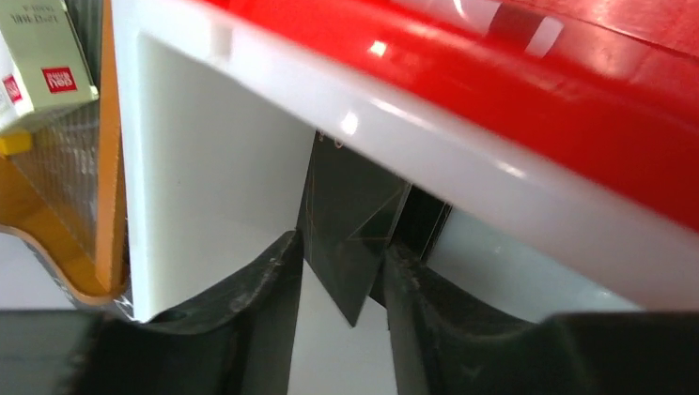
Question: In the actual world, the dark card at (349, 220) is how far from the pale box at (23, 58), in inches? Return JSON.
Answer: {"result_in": 7.1}

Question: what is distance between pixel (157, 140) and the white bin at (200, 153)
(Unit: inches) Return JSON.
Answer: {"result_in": 0.6}

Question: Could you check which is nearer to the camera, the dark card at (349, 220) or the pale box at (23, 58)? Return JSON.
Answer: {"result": "dark card"}

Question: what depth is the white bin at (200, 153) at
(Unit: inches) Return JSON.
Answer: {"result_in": 4.4}

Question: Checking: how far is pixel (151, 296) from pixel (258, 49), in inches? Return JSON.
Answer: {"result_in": 3.7}

